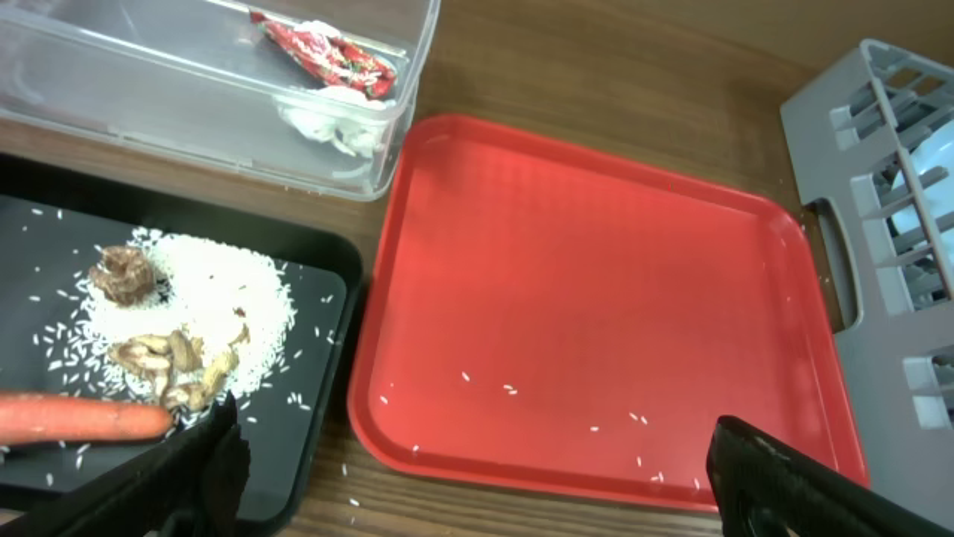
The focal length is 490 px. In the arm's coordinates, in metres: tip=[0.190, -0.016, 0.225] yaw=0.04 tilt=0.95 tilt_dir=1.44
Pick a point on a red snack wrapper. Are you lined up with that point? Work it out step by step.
Red snack wrapper: at (333, 58)
Going straight down, the gripper lands at: (381, 492)
Error right in the picture ≈ -0.079 m
Error up in the picture ≈ 0.345 m
Picture right, in the arm's axes = (cos(yaw), sin(yaw)) = (cos(0.04), sin(0.04)) = (0.999, 0.040)
Picture up, in the arm's axes = (-sin(yaw), cos(yaw)) = (-0.040, 0.999)
Move = error right × picture right + error up × picture up = -0.079 × (0.999, 0.040) + 0.345 × (-0.040, 0.999) = (-0.093, 0.341) m
Target = tip + move = (0.190, -0.016) + (-0.093, 0.341) = (0.097, 0.325) m
Distance to move = √((-0.093)² + 0.341²) = 0.353 m
Lined up (within 0.02 m)? 0.353 ≥ 0.02, so no
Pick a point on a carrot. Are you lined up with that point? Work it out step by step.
Carrot: at (40, 416)
Going straight down, the gripper lands at: (381, 492)
Error right in the picture ≈ -0.183 m
Error up in the picture ≈ 0.030 m
Picture right, in the arm's axes = (cos(yaw), sin(yaw)) = (cos(0.04), sin(0.04)) = (0.999, 0.040)
Picture up, in the arm's axes = (-sin(yaw), cos(yaw)) = (-0.040, 0.999)
Move = error right × picture right + error up × picture up = -0.183 × (0.999, 0.040) + 0.030 × (-0.040, 0.999) = (-0.184, 0.023) m
Target = tip + move = (0.190, -0.016) + (-0.184, 0.023) = (0.006, 0.007) m
Distance to move = √((-0.184)² + 0.023²) = 0.185 m
Lined up (within 0.02 m)? 0.185 ≥ 0.02, so no
